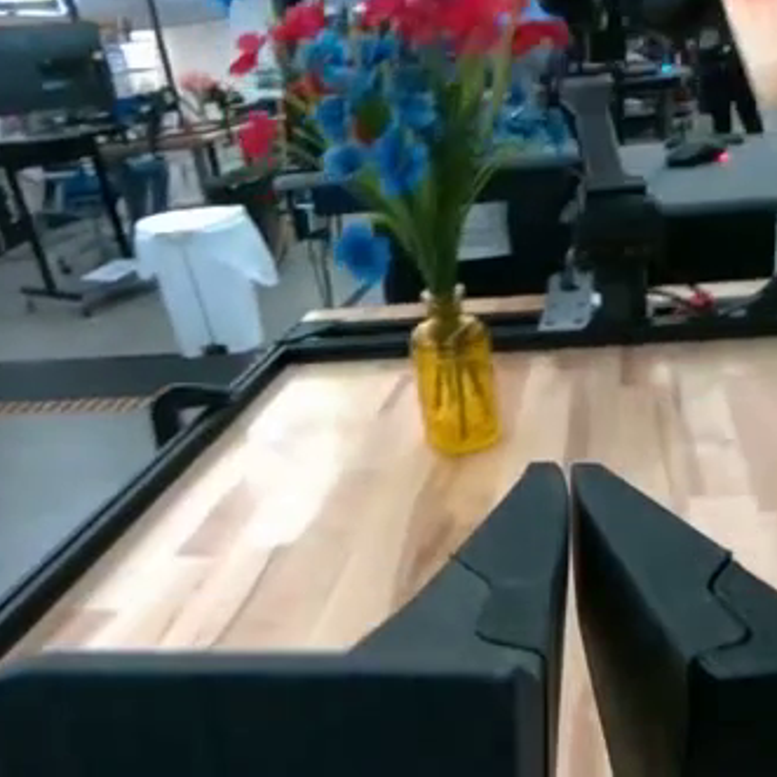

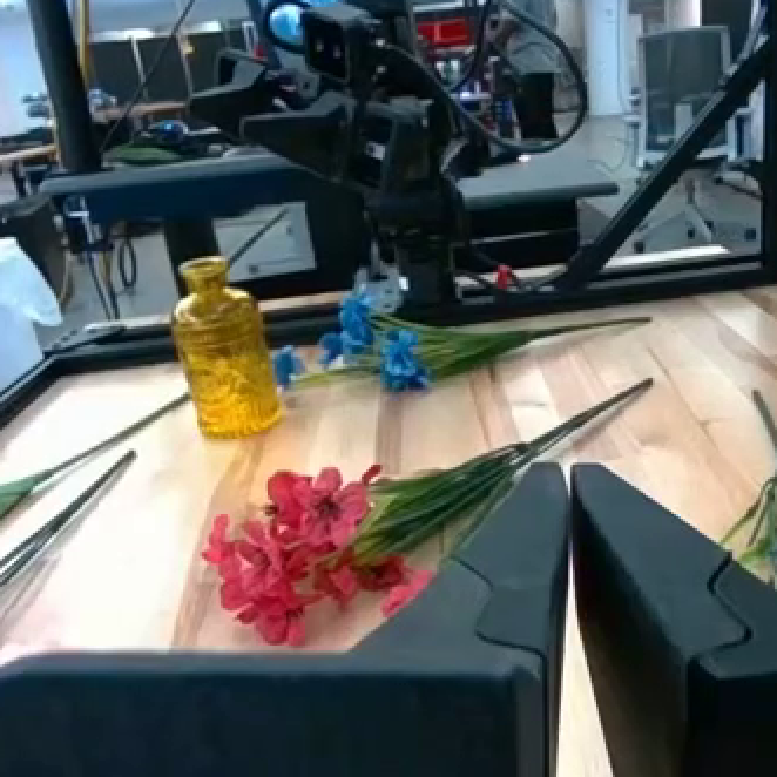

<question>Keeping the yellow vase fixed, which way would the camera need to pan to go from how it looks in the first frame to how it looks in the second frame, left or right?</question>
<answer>right</answer>
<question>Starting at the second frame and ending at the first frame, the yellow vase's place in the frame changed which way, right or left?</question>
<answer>right</answer>
